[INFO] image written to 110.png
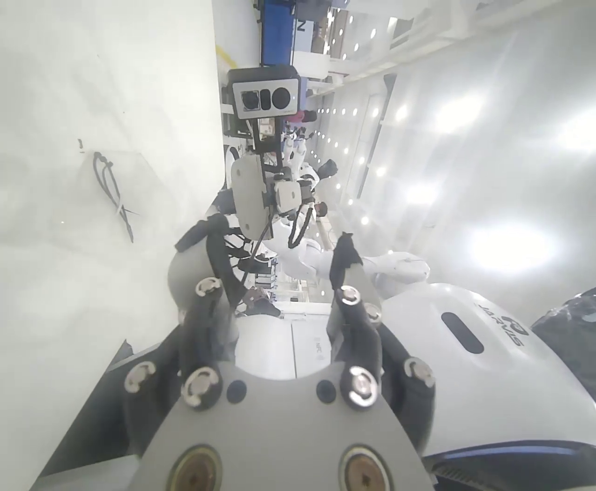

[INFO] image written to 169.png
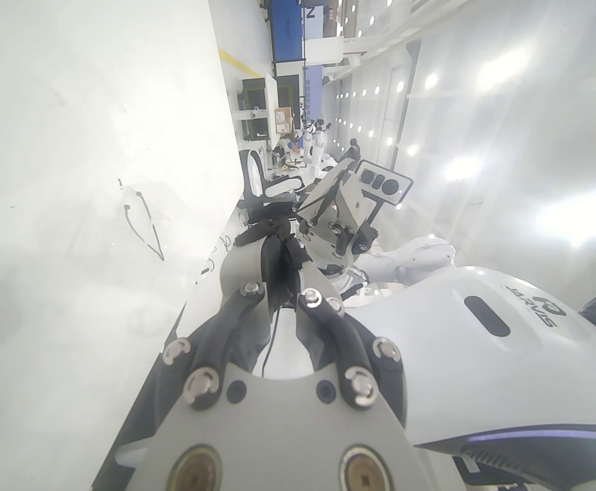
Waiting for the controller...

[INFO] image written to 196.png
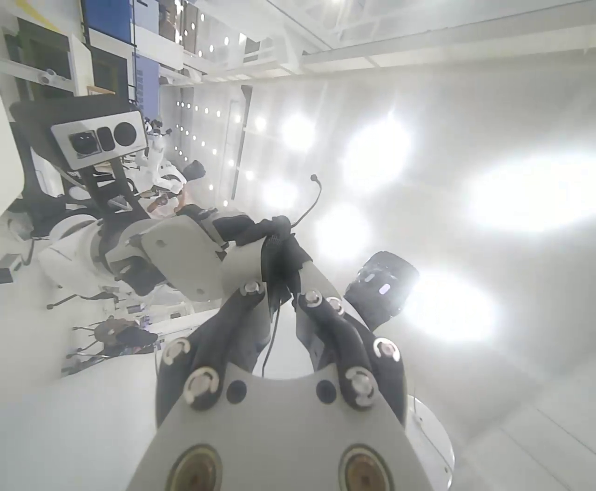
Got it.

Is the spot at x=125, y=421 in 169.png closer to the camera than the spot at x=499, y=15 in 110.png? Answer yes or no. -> yes
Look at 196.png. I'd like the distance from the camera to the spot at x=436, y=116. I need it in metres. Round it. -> 3.0
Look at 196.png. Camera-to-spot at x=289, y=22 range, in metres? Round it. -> 3.9
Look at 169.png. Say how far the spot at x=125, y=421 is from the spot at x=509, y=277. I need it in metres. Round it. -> 0.6
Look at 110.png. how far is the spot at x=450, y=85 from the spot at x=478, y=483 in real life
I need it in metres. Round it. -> 5.6
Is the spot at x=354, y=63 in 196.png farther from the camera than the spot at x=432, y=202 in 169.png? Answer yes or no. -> no
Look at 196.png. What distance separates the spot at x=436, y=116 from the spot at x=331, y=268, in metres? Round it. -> 3.0
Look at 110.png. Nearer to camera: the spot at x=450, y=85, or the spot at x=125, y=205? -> spot at x=125, y=205
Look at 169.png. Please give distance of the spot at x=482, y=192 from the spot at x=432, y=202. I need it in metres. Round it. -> 0.8
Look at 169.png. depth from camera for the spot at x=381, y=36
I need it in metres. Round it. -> 4.7
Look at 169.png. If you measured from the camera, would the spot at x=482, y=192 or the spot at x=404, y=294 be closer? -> spot at x=404, y=294
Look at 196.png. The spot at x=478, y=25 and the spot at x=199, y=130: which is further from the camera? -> spot at x=199, y=130
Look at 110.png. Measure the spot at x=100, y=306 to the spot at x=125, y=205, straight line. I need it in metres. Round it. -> 0.1
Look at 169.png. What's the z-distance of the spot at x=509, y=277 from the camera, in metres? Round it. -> 0.3
